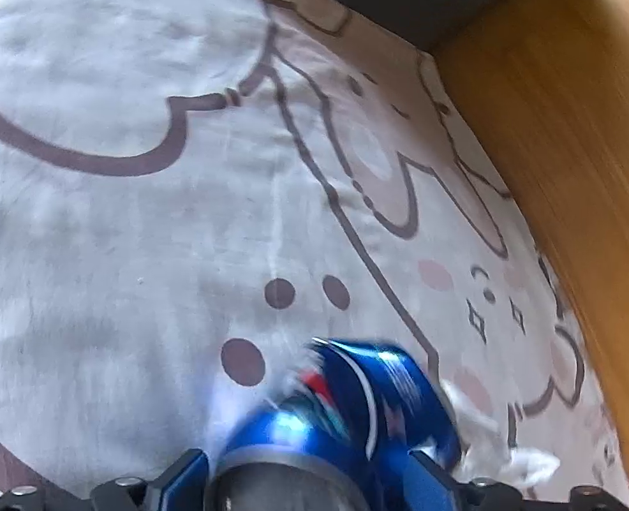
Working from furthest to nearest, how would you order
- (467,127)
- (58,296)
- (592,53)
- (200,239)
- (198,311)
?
(467,127) → (592,53) → (200,239) → (198,311) → (58,296)

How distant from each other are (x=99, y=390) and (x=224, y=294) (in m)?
0.073

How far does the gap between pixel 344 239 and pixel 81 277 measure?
17.1 cm

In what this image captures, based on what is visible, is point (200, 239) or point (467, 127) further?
point (467, 127)

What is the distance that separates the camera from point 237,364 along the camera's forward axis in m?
0.183

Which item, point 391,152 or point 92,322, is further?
point 391,152

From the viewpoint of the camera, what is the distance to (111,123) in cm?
20.5

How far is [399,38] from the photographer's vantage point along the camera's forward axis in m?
0.624

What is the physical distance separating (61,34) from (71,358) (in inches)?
7.15

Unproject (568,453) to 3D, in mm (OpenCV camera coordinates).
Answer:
(248, 179, 382)

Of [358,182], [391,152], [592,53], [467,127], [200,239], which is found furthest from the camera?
[467,127]

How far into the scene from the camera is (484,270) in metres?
0.437

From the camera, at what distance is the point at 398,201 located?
376 millimetres

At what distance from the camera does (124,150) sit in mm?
202

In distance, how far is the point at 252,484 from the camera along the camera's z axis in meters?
0.122

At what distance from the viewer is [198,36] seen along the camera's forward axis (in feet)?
0.997

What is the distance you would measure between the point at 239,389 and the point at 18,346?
8.6 centimetres

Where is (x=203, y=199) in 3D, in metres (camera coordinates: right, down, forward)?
(-0.052, -0.027, 0.221)

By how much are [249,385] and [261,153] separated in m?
0.148

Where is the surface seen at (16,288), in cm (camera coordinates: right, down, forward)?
(-9.8, 0.6, 13.5)

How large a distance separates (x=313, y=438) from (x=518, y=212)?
21.40 inches

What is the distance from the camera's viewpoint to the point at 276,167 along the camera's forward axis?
0.281 meters

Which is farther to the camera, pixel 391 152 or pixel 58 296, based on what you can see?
pixel 391 152
